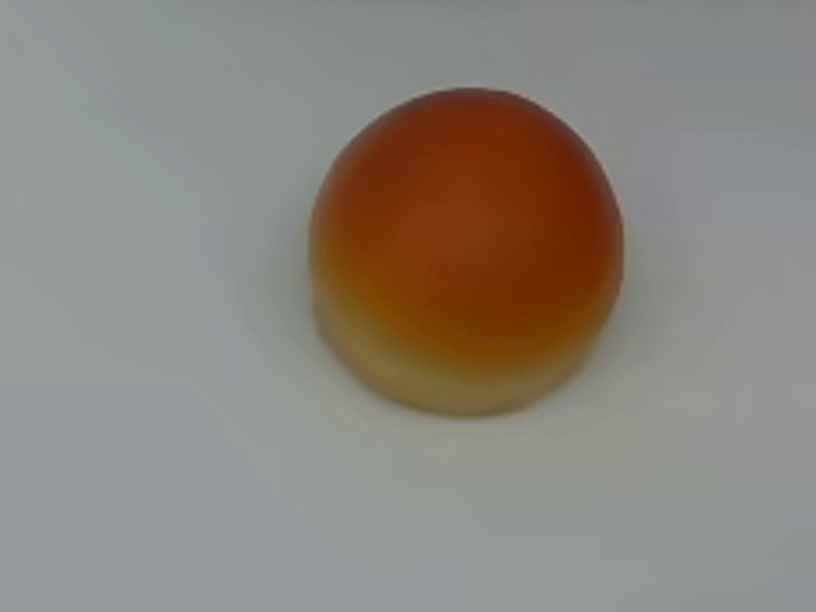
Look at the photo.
will need to grip the red-orange peach-like fruit, how wide is it
Answer in mm. 64 mm
Where along the depth axis is the red-orange peach-like fruit, counting from the camera, in mm? 423 mm
